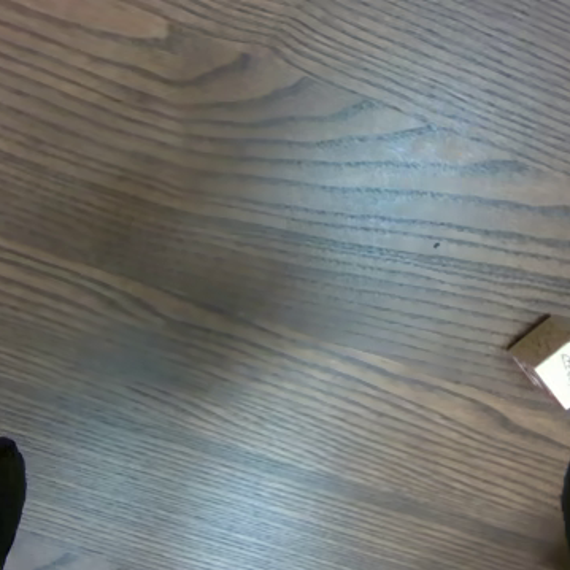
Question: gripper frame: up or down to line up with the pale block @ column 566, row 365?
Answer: down

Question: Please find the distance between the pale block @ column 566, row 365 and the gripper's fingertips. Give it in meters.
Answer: roughly 0.206 m

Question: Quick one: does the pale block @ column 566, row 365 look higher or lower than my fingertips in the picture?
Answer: higher

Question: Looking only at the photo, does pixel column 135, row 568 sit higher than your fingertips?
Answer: no

